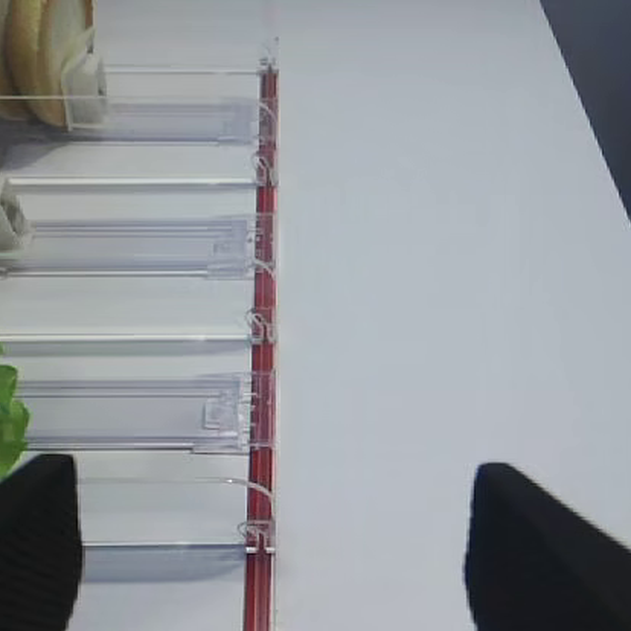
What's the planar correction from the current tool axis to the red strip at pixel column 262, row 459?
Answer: Left 0.8 centimetres / down 9.8 centimetres
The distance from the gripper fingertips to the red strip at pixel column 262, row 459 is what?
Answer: Approx. 20.3 centimetres
